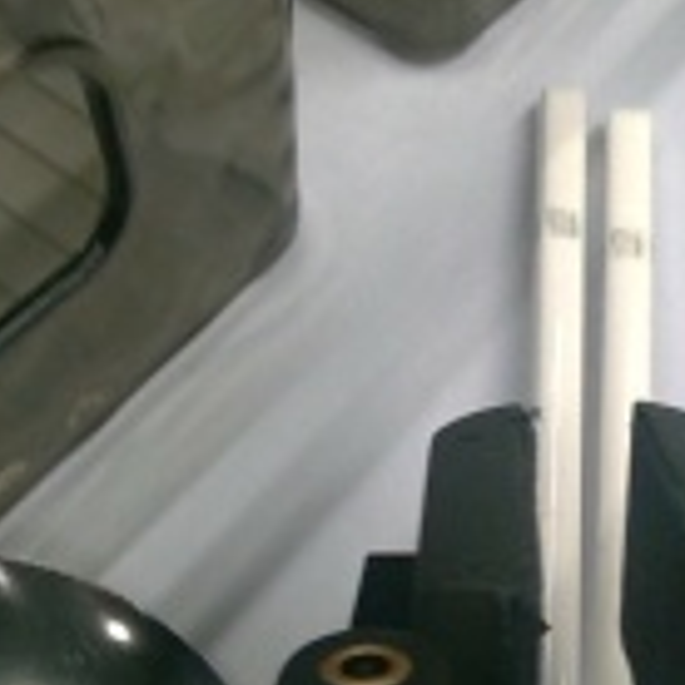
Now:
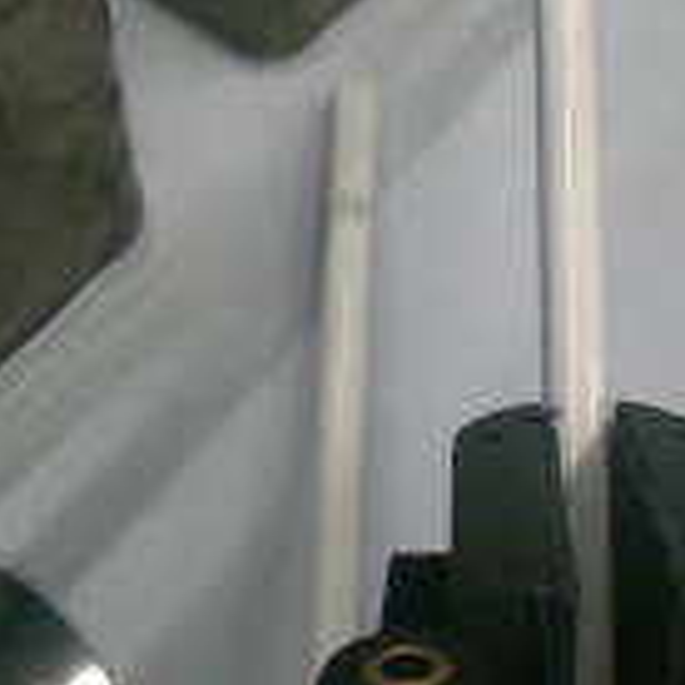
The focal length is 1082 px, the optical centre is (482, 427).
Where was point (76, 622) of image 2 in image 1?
[227, 680]
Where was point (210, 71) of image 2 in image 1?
[366, 70]
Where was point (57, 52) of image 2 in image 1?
[236, 31]
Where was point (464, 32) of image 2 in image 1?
[634, 35]
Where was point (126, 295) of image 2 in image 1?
[277, 311]
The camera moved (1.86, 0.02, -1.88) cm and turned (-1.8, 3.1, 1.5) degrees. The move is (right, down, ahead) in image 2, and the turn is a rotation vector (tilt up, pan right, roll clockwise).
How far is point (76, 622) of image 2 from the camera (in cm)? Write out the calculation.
Match in image 1: (227, 680)
Lens distortion: small
Corrected for the turn = (227, 680) rotated by (1.8, -3.1, -1.5) degrees = (173, 655)
Shift in x = 173 - 76 = 97 px
Pixels from centre = 173 - 482 = -309 px
Depth = (focal length * move right - pixels from centre * move ahead) / shift = (1082 * 1.86 - (-309) * (-1.88)) / 97 = (2012.52 - 580.92) / 97 = 1431.6 / 97 = 14.8 cm
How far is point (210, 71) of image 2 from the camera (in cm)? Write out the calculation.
Match in image 1: (366, 70)
Lens distortion: small
Corrected for the turn = (366, 70) rotated by (1.8, -3.1, -1.5) degrees = (295, 33)
Shift in x = 295 - 210 = 85 px
Pixels from centre = 295 - 482 = -187 px
Depth = (focal length * move right - pixels from centre * move ahead) / shift = (1082 * 1.86 - (-187) * (-1.88)) / 85 = (2012.52 - 351.56) / 85 = 1660.96 / 85 = 19.5 cm
